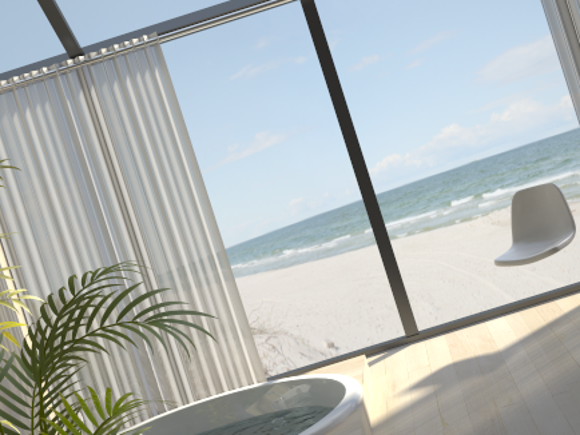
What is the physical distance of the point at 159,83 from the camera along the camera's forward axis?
658 centimetres

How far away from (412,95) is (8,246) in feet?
35.2

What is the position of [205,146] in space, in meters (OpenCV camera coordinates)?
(-1.19, -1.01, 16.72)

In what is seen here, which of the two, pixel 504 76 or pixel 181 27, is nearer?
pixel 181 27

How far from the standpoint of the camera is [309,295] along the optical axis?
1699cm

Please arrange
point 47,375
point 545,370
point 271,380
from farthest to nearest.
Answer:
1. point 271,380
2. point 545,370
3. point 47,375

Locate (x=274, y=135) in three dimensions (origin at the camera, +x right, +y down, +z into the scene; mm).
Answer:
(-216, -1175, 16849)

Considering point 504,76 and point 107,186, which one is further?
point 504,76

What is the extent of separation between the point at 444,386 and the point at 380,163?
37.6 ft

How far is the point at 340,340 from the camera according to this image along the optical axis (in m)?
17.1

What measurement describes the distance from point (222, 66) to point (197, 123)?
0.89 meters

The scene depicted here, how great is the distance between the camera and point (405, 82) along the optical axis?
16.8 metres

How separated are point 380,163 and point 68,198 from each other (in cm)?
1052

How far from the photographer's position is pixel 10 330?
21.6ft

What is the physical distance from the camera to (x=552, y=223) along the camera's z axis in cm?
627

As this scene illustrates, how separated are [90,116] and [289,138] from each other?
10280mm

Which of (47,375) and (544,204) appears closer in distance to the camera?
(47,375)

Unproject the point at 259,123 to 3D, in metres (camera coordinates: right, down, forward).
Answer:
(-0.42, -1.34, 16.82)

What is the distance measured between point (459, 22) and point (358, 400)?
1204 cm

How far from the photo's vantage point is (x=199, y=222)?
6661 mm

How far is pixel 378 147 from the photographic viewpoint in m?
16.9

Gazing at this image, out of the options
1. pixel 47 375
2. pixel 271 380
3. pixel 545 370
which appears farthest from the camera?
pixel 271 380

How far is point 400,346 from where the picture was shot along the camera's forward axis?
673cm
